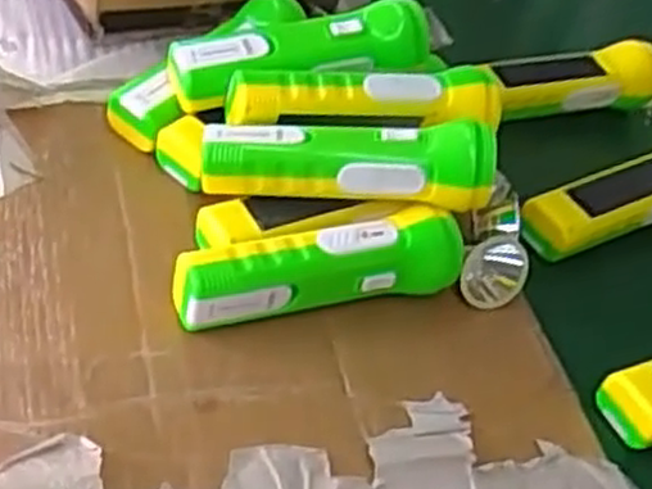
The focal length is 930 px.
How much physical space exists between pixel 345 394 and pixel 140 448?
0.378 feet

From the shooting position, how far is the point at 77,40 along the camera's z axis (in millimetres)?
623

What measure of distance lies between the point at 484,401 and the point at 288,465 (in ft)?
0.375

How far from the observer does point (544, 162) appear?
71.9 centimetres

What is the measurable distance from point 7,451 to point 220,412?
10.8 cm

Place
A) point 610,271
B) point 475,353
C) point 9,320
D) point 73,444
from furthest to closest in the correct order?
point 610,271
point 475,353
point 9,320
point 73,444

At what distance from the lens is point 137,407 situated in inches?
17.77

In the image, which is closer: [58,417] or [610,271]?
[58,417]

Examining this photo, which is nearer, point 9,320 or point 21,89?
point 9,320

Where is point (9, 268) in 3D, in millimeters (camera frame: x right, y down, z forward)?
(-173, 12, 494)

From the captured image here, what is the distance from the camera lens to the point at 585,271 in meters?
0.691

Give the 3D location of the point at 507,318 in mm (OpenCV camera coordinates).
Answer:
(101, 43, 543)

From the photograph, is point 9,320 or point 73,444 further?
point 9,320

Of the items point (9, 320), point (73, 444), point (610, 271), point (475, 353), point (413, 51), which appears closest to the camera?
point (73, 444)

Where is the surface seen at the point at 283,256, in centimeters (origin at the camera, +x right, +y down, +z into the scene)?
(-2.3, 0.6, 49.1)

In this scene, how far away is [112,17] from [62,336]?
0.252m

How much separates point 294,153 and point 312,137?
0.014 meters

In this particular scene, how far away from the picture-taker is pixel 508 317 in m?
0.544

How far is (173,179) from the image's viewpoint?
569mm

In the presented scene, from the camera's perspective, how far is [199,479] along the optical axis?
0.431 meters

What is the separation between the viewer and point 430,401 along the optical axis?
49.3cm

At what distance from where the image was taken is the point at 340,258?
501 mm

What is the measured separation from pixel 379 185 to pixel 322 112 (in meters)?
0.056
